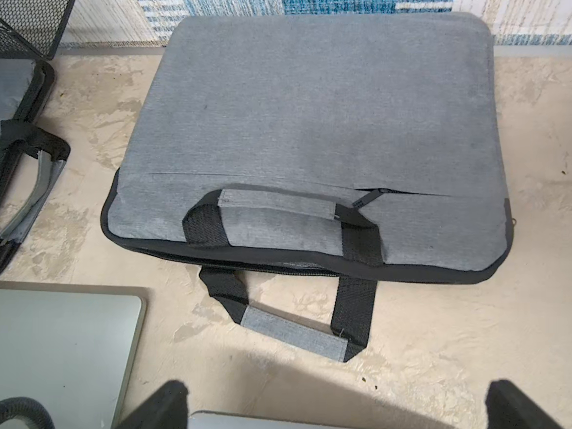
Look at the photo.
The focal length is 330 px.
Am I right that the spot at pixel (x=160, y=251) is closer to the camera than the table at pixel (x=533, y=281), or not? Nope.
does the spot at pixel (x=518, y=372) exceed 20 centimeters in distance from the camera Yep.
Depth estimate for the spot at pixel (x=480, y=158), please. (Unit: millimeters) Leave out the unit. 297
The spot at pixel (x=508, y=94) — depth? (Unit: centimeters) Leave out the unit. 34.5
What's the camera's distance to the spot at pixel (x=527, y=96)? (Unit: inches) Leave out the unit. 13.3
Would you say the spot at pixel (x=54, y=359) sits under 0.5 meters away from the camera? Yep.
